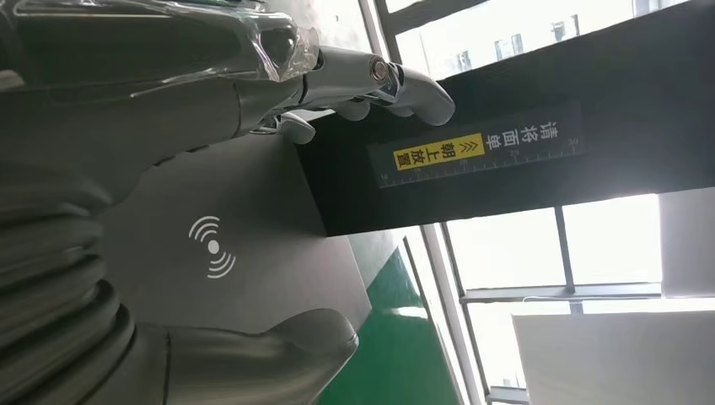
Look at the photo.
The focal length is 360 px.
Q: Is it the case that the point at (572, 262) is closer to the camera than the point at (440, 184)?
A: nope
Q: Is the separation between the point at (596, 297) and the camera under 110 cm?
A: nope
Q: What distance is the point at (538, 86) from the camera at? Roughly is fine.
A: about 32 cm
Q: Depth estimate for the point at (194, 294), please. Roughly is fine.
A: about 30 cm
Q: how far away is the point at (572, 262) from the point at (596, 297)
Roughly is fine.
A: about 17 cm
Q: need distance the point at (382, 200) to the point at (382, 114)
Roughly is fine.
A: about 10 cm
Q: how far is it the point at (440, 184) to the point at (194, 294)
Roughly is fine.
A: about 26 cm
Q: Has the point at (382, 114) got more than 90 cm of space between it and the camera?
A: nope
